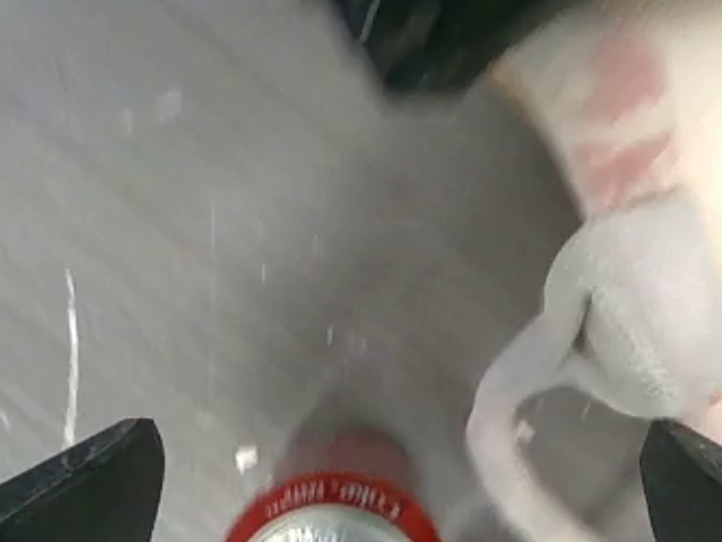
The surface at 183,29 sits 33 cm from the camera.
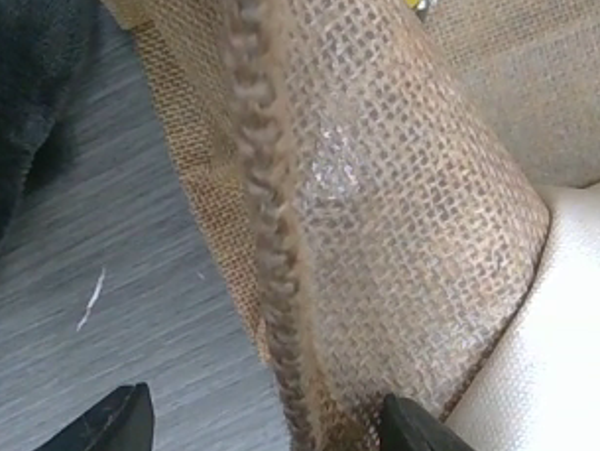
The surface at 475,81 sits 29 cm from the camera.
